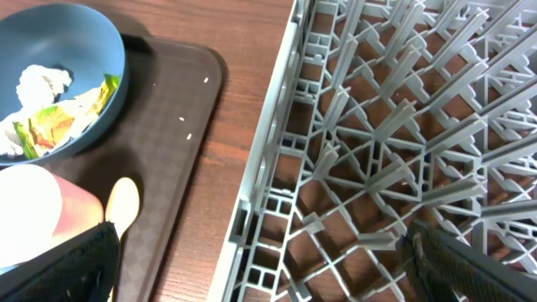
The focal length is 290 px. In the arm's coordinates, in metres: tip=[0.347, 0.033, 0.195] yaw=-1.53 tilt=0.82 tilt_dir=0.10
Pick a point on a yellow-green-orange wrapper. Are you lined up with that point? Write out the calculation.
Yellow-green-orange wrapper: pixel (57, 120)
Where the gripper would land if it went straight down: (269, 253)
Offset right in the picture ≈ -0.230 m
Offset up in the picture ≈ 0.133 m
Picture right, in the arm's axes = (cos(yaw), sin(yaw)) = (cos(-1.53), sin(-1.53)) = (0.041, -0.999)
Picture up, in the arm's axes = (-sin(yaw), cos(yaw)) = (0.999, 0.041)
Move = offset right · picture right + offset up · picture up = -0.230 · (0.041, -0.999) + 0.133 · (0.999, 0.041) = (0.123, 0.235) m
New position = tip + move = (0.347, 0.033) + (0.123, 0.235) = (0.470, 0.268) m
Length of the move = √(0.123² + 0.235²) = 0.265 m
Lined up (within 0.02 m)? 0.265 ≥ 0.02, so no
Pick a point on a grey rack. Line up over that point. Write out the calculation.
Grey rack: pixel (401, 114)
Where the gripper would land if it went straight down: (269, 253)
Offset right in the picture ≈ 0.111 m
Offset up in the picture ≈ 0.105 m
Picture right, in the arm's axes = (cos(yaw), sin(yaw)) = (cos(-1.53), sin(-1.53)) = (0.041, -0.999)
Picture up, in the arm's axes = (-sin(yaw), cos(yaw)) = (0.999, 0.041)
Move = offset right · picture right + offset up · picture up = 0.111 · (0.041, -0.999) + 0.105 · (0.999, 0.041) = (0.109, -0.107) m
New position = tip + move = (0.347, 0.033) + (0.109, -0.107) = (0.456, -0.074) m
Length of the move = √(0.109² + (-0.107)²) = 0.153 m
Lined up already (within 0.02 m)? 0.153 ≥ 0.02, so no
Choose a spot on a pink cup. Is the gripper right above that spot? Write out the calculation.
Pink cup: pixel (17, 214)
Where the gripper would land if it went straight down: (269, 253)
Offset right in the picture ≈ -0.192 m
Offset up in the picture ≈ 0.025 m
Picture right, in the arm's axes = (cos(yaw), sin(yaw)) = (cos(-1.53), sin(-1.53)) = (0.041, -0.999)
Picture up, in the arm's axes = (-sin(yaw), cos(yaw)) = (0.999, 0.041)
Move = offset right · picture right + offset up · picture up = -0.192 · (0.041, -0.999) + 0.025 · (0.999, 0.041) = (0.017, 0.193) m
New position = tip + move = (0.347, 0.033) + (0.017, 0.193) = (0.364, 0.226) m
Length of the move = √(0.017² + 0.193²) = 0.194 m
Lined up (within 0.02 m)? 0.194 ≥ 0.02, so no
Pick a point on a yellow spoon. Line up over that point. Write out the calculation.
Yellow spoon: pixel (119, 203)
Where the gripper would land if it went straight down: (269, 253)
Offset right in the picture ≈ -0.153 m
Offset up in the picture ≈ 0.046 m
Picture right, in the arm's axes = (cos(yaw), sin(yaw)) = (cos(-1.53), sin(-1.53)) = (0.041, -0.999)
Picture up, in the arm's axes = (-sin(yaw), cos(yaw)) = (0.999, 0.041)
Move = offset right · picture right + offset up · picture up = -0.153 · (0.041, -0.999) + 0.046 · (0.999, 0.041) = (0.040, 0.155) m
New position = tip + move = (0.347, 0.033) + (0.040, 0.155) = (0.387, 0.188) m
Length of the move = √(0.040² + 0.155²) = 0.160 m
Lined up already (within 0.02 m)? 0.160 ≥ 0.02, so no
